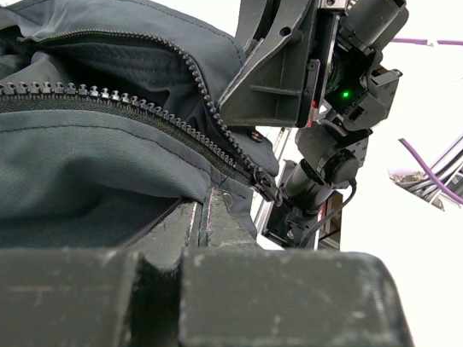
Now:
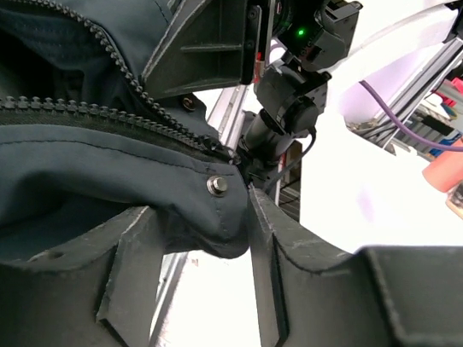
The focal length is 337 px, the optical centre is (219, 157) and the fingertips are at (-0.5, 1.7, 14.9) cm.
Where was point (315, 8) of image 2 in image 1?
[361, 73]
